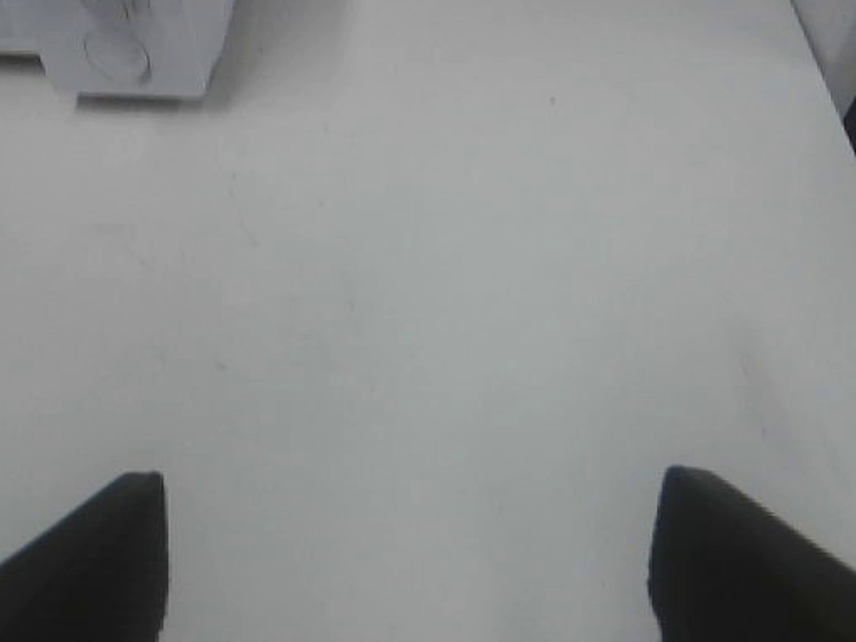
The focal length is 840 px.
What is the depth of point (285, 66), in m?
0.562
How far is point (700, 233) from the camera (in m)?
0.478
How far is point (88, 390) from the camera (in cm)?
40.9
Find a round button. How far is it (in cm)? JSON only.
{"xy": [117, 54], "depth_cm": 49.0}
